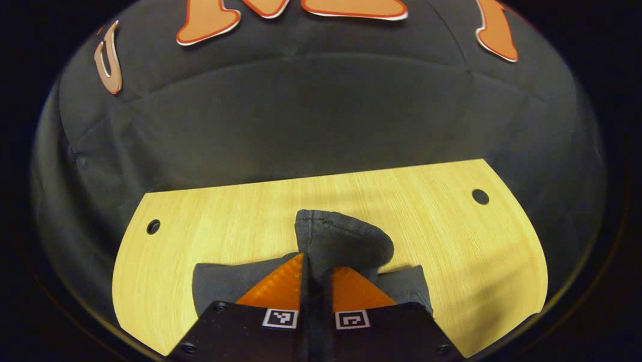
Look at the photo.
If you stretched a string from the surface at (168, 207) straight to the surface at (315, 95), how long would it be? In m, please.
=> About 0.522 m, straight-line.
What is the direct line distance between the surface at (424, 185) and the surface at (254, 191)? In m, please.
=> About 0.417 m apart.
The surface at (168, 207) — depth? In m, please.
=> Roughly 0.428 m from the viewpoint.
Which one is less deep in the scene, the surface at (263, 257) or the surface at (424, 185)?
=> The surface at (263, 257) is nearer the lens.
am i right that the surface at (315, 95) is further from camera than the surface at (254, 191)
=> no
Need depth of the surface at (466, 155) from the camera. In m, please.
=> I'd say 0.449 m.
